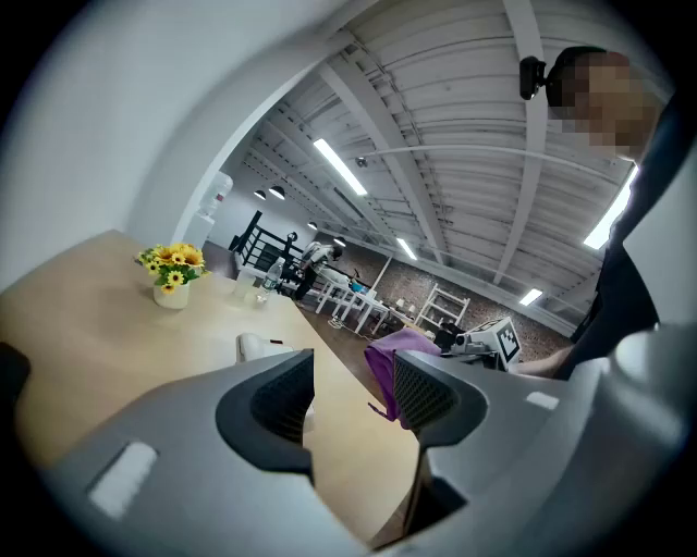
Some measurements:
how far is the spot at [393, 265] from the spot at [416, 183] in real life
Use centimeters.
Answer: 318 cm
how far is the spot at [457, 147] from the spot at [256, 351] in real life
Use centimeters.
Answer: 191 cm
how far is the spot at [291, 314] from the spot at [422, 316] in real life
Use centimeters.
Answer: 427 cm
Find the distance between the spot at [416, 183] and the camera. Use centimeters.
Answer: 219 cm
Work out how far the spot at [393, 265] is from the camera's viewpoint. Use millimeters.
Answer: 5140 mm
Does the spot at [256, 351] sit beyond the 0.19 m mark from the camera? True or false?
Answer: true
